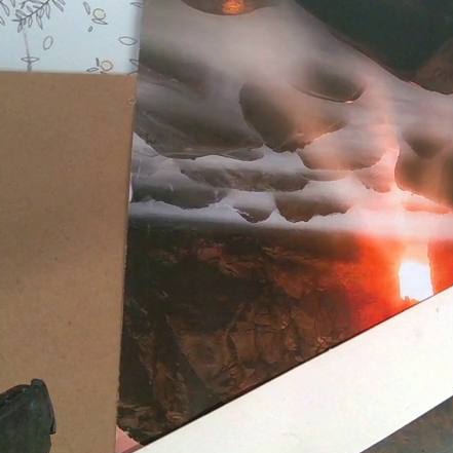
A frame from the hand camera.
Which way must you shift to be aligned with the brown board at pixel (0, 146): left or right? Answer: Left
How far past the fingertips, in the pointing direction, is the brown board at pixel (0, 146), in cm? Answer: 12.7 centimetres
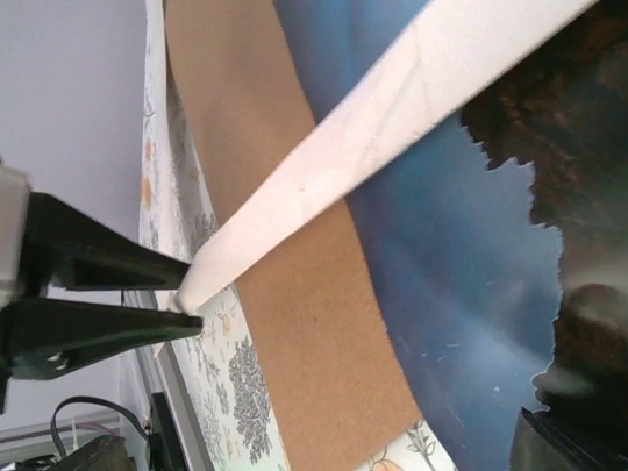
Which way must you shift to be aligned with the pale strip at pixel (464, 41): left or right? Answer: Right
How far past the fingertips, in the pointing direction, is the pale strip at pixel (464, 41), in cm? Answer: 3.6 centimetres
